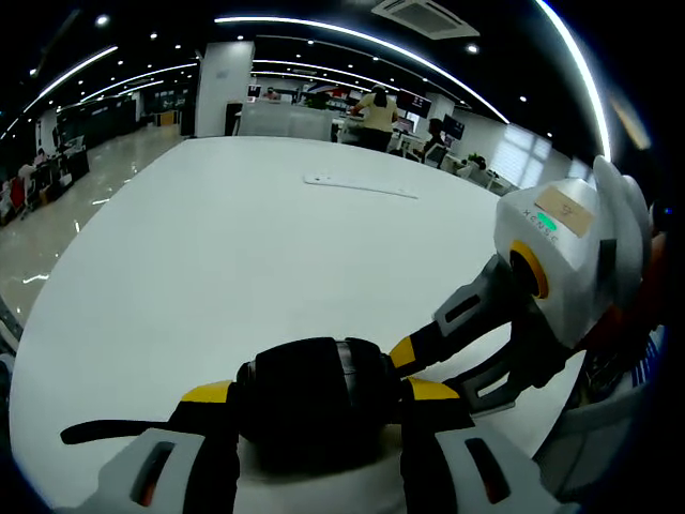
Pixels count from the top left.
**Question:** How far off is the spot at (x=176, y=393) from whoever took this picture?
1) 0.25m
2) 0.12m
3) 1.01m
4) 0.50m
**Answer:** 2)

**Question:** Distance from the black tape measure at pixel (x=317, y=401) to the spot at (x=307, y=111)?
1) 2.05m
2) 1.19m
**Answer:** 2)

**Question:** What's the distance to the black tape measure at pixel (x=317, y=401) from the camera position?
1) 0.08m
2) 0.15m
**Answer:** 1)

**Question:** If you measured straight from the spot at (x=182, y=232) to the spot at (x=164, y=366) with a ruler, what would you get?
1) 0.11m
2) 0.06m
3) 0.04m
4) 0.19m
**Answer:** 4)

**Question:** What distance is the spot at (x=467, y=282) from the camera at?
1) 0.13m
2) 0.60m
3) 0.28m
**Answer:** 3)

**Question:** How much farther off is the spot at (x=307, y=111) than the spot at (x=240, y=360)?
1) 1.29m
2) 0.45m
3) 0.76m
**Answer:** 3)

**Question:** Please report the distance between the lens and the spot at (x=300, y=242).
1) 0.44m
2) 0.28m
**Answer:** 2)

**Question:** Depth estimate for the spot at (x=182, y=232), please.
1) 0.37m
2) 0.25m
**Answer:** 2)

